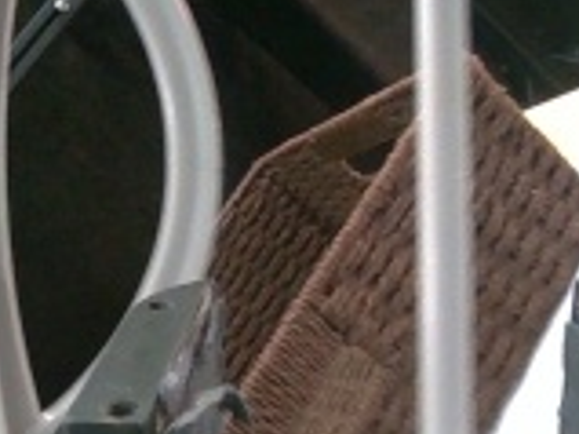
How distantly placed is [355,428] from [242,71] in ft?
3.60

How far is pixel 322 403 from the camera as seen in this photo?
332 mm

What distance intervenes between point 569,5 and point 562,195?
1.17 m

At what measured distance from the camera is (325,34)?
55.61 inches

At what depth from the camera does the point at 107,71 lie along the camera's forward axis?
1229 mm

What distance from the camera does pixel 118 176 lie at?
124.9cm

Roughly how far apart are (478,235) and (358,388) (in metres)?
0.09

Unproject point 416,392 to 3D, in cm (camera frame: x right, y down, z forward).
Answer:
(5.8, 7.9, 34.9)

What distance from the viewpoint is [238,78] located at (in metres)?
1.38

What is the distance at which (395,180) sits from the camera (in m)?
0.35

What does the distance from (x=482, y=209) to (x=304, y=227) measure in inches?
9.40

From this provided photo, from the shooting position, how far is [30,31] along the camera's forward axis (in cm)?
106.1

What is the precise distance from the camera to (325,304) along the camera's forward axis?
0.34 meters

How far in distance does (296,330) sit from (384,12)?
47.08 inches

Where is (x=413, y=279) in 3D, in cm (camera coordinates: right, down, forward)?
(5.6, 2.8, 35.5)

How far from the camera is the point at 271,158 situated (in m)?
0.58

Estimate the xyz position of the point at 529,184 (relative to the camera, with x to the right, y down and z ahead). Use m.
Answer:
(0.118, -0.016, 0.386)

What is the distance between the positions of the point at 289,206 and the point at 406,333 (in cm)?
25.9
